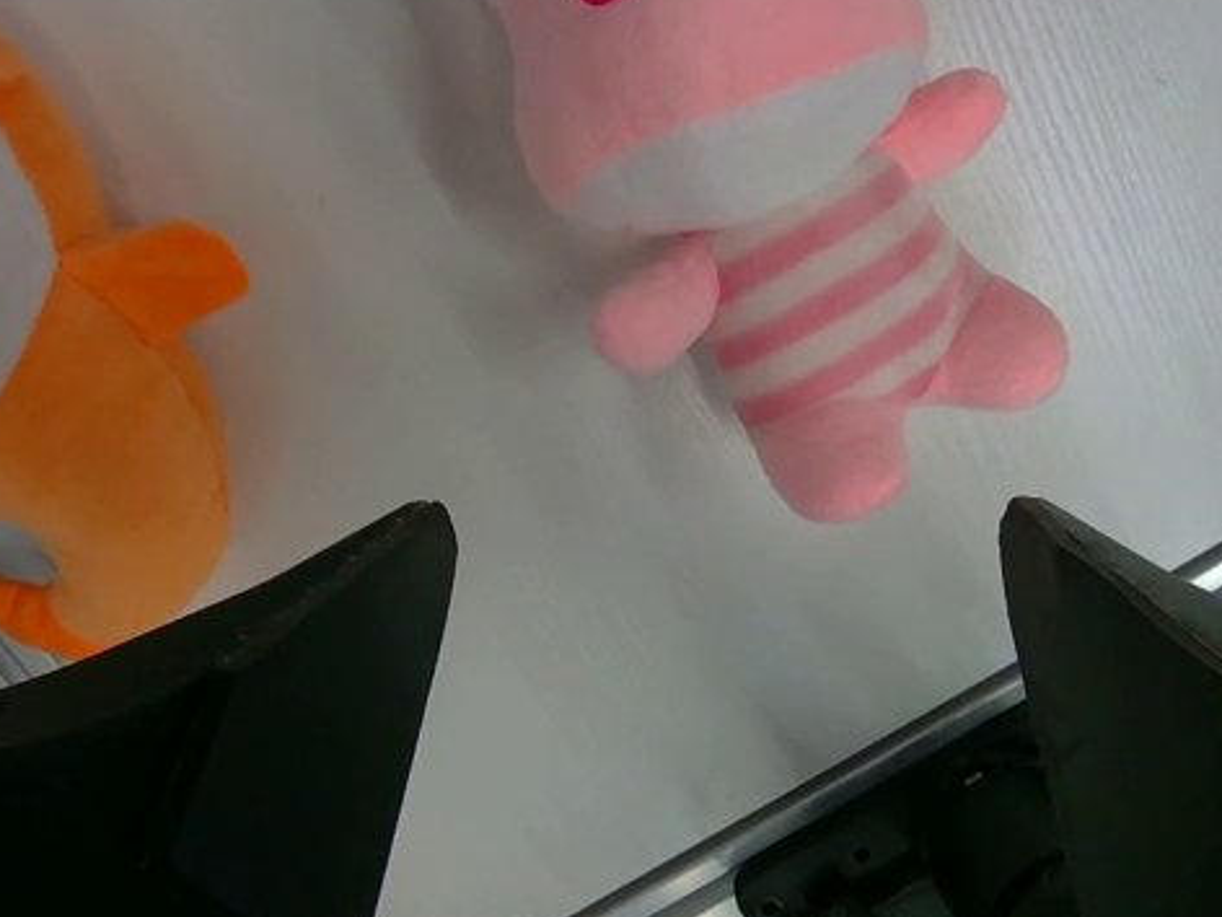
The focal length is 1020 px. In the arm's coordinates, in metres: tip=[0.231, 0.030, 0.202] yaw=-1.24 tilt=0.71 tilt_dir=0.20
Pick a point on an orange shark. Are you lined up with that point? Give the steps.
Orange shark: pixel (58, 426)
Going straight down, the gripper lands at: (666, 358)
Gap right in the image ≈ -0.154 m
Gap up in the image ≈ -0.004 m
Image right, in the arm's axes = (cos(yaw), sin(yaw)) = (cos(-1.24), sin(-1.24)) = (0.325, -0.946)
Image up, in the arm's axes = (-sin(yaw), cos(yaw)) = (0.946, 0.325)
Move = gap right × image right + gap up × image up = -0.154 × (0.325, -0.946) + (-0.004) × (0.946, 0.325) = (-0.054, 0.144) m
New position = tip + move = (0.231, 0.030) + (-0.054, 0.144) = (0.177, 0.174) m
Distance to move = √((-0.054)² + 0.144²) = 0.154 m
Lined up (within 0.02 m)? 0.154 ≥ 0.02, so no
